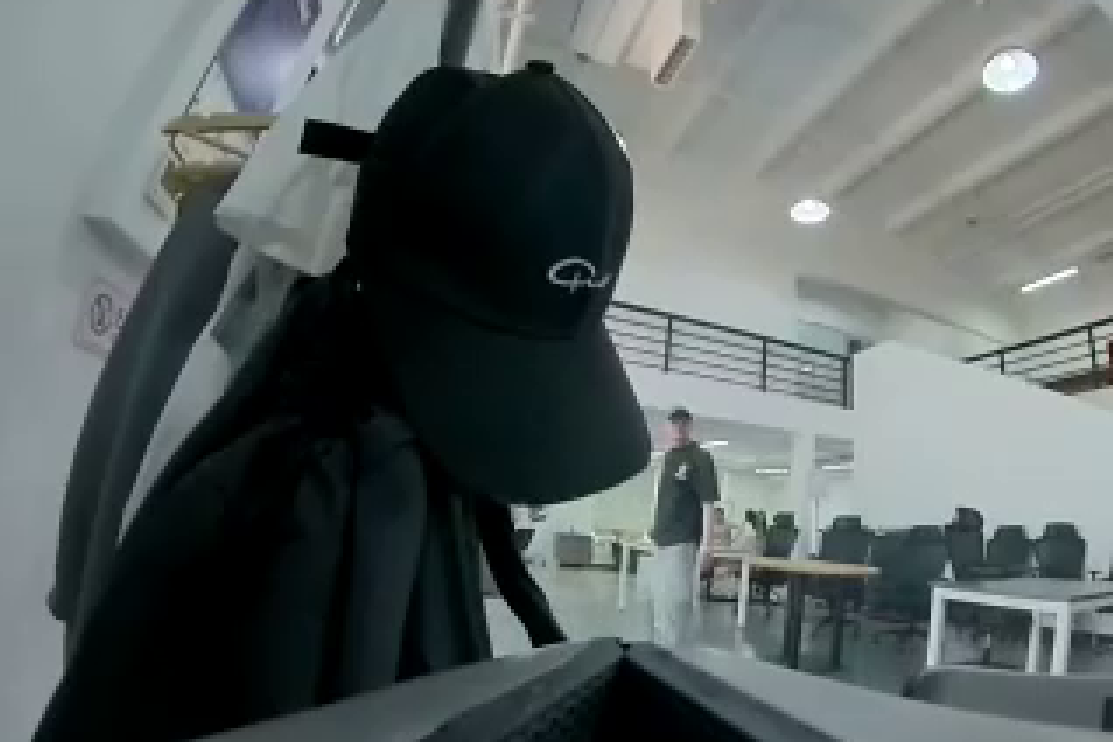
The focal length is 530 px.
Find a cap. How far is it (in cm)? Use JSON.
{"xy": [488, 243], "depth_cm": 22.8}
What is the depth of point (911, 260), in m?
7.63
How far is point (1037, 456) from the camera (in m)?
4.63
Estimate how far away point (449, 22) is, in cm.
37.0
